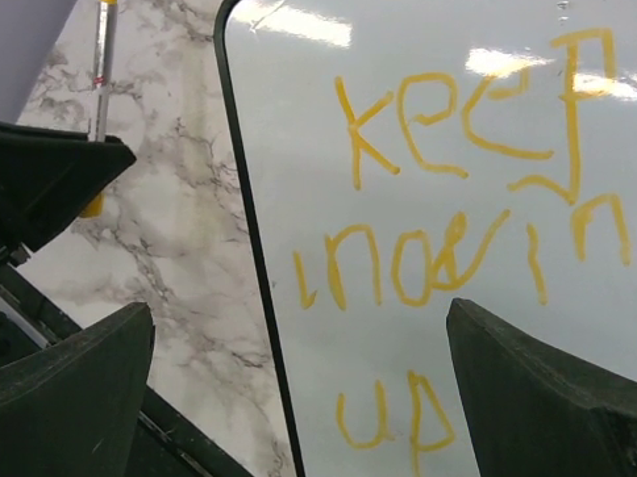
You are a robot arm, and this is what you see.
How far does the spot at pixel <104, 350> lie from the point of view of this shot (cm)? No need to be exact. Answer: 12 cm
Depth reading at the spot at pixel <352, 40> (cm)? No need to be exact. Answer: 23 cm
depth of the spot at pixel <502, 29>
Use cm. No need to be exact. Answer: 20 cm
